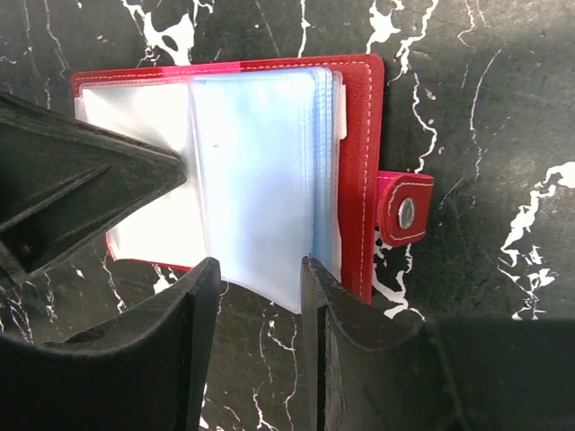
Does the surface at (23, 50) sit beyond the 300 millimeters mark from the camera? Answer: No
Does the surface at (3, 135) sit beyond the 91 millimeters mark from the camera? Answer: Yes
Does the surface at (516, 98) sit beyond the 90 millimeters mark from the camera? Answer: Yes
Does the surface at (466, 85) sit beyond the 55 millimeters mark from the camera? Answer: Yes
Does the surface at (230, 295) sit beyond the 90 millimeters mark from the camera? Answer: Yes
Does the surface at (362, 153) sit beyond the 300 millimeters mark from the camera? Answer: No
